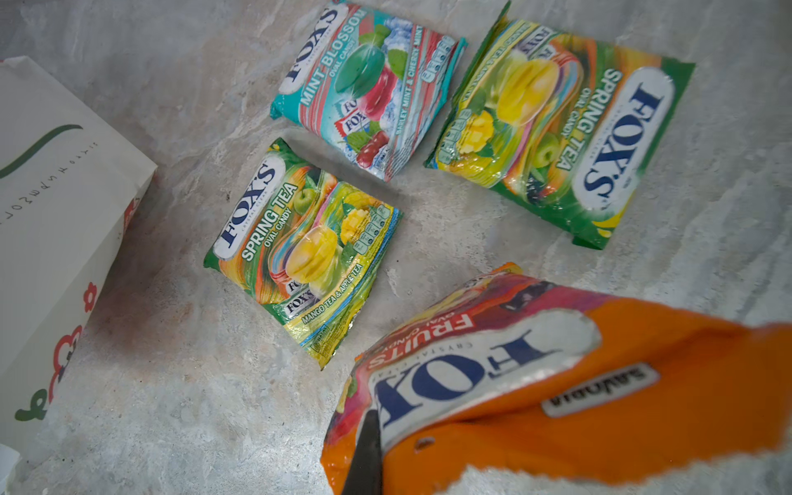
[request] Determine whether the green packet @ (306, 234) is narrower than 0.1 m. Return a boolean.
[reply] false
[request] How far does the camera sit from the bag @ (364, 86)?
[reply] 24.5 cm
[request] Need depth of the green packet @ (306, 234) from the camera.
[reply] 24.2 cm
